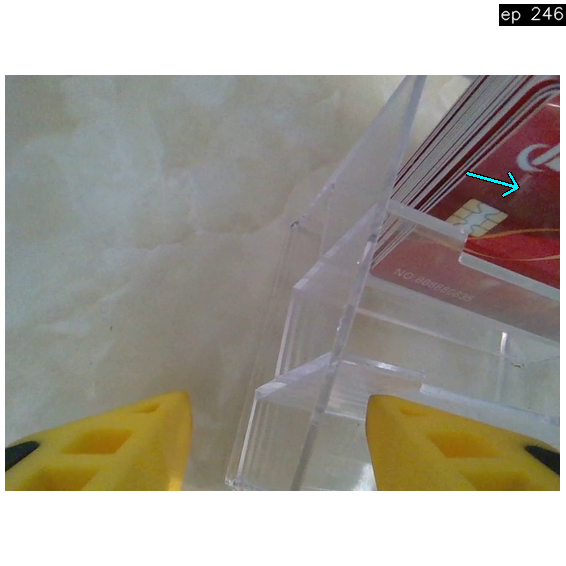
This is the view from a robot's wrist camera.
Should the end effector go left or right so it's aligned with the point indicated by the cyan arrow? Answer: Right
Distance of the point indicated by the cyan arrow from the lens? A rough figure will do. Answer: ~3 in
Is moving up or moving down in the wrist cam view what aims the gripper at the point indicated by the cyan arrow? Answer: Up
